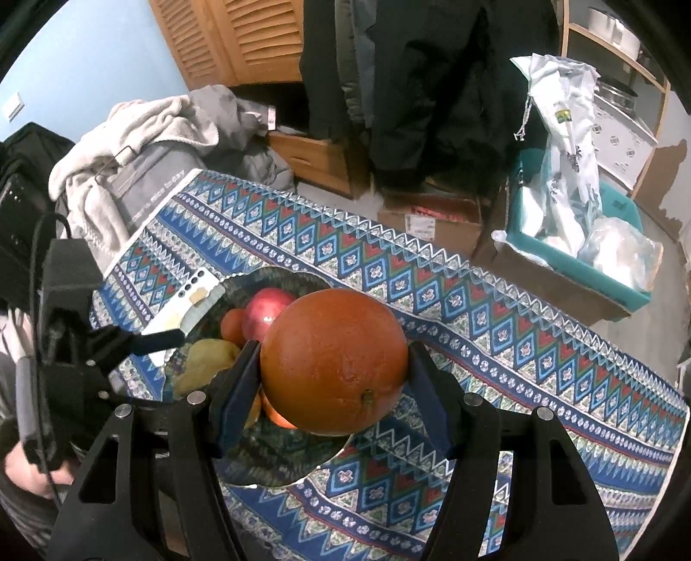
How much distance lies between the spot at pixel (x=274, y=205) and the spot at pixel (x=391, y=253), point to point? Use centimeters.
19.6cm

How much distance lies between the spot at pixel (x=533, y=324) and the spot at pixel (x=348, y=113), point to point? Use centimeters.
50.9cm

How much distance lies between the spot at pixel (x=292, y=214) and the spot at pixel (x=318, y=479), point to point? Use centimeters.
33.7cm

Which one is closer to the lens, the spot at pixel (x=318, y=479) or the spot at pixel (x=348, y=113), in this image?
the spot at pixel (x=318, y=479)

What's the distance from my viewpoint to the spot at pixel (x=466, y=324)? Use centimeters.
24.9cm

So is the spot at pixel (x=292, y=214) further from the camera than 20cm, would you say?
yes

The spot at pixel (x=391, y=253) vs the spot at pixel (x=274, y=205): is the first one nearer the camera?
yes

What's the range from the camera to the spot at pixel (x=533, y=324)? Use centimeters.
23.8cm

